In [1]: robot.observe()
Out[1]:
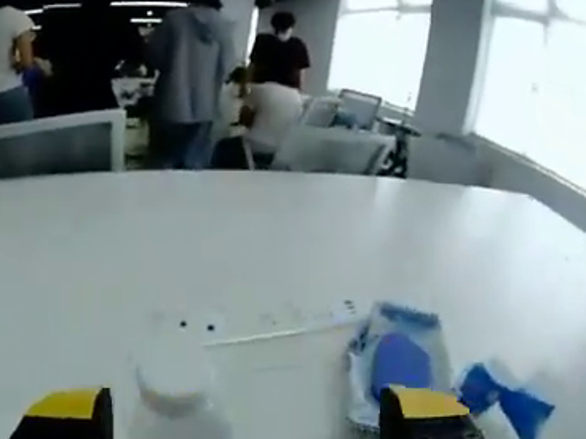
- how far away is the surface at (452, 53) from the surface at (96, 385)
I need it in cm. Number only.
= 356.4
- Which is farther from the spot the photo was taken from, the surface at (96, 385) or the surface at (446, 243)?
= surface at (446, 243)
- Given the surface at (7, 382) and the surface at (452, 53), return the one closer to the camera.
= surface at (7, 382)
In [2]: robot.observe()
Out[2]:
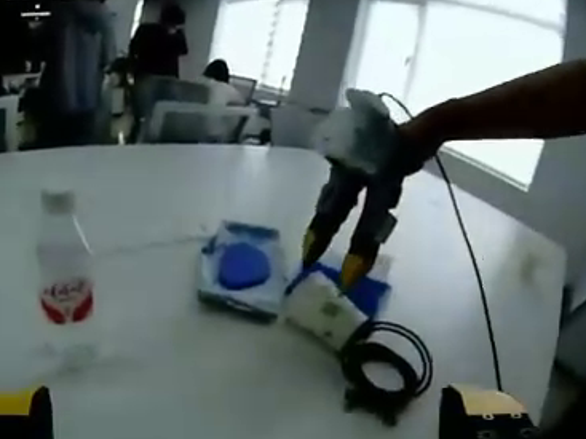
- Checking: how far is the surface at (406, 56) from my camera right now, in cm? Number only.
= 261.8
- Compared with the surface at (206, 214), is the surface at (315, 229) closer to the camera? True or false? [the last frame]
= true
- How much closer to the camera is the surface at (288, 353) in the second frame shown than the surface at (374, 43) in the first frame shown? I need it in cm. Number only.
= 356.0
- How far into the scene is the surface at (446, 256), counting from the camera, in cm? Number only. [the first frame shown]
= 63.7
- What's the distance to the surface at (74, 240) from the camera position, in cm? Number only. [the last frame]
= 22.3
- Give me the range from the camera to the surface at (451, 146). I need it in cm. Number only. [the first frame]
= 141.2
